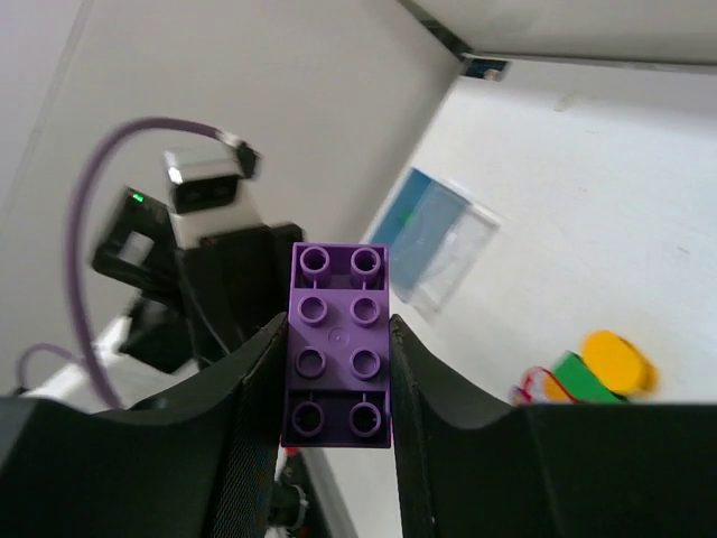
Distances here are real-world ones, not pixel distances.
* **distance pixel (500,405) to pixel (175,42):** 0.748 meters
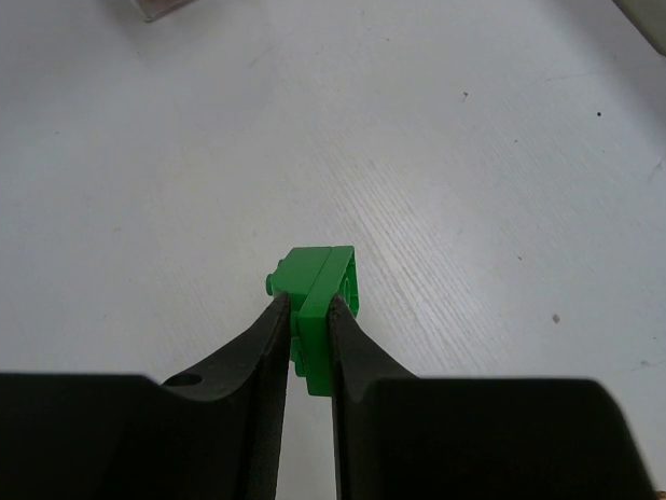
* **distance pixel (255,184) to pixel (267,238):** 0.050 meters
